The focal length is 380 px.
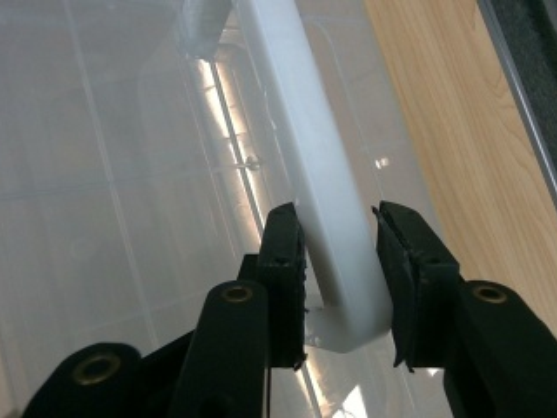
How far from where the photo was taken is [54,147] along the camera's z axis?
326 millimetres

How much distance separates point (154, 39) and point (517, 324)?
370mm

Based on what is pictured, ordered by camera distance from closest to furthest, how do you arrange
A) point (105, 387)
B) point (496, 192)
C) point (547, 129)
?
point (105, 387)
point (496, 192)
point (547, 129)

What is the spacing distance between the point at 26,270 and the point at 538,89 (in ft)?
4.45

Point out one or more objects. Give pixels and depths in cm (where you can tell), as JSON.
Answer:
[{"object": "clear lid", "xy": [70, 175]}, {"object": "handle", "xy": [322, 201], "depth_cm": 9.3}]

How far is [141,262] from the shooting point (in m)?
0.32

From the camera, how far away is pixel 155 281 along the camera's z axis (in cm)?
31.9

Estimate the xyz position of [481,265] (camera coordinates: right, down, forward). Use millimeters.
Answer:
(202, 56, 361)

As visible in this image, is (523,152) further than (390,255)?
Yes

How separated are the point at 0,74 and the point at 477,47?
460 mm

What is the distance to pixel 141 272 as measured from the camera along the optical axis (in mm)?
319

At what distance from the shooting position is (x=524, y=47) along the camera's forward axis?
113.1cm

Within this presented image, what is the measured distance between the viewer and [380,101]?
374mm

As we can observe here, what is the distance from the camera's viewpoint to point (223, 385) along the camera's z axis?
52 mm

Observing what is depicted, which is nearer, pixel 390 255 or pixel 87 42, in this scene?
pixel 390 255

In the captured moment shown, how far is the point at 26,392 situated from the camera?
29.7 cm

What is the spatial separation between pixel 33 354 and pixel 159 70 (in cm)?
25.1

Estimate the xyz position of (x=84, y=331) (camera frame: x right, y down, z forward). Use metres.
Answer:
(-0.151, 0.096, 0.308)
